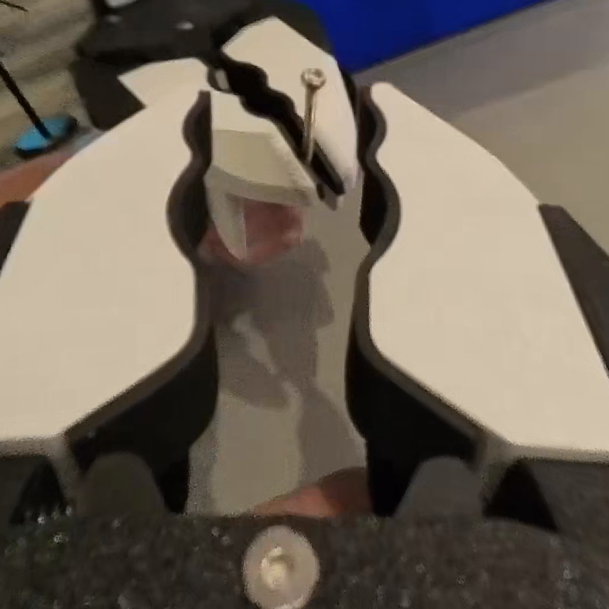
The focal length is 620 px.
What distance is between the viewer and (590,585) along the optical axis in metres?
0.06

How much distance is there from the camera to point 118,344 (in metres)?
0.07

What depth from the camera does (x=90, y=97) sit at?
0.20 metres

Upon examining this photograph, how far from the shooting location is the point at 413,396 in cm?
7.2

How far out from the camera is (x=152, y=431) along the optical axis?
75 millimetres

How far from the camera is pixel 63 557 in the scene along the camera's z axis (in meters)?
0.06

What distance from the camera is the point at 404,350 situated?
76 mm
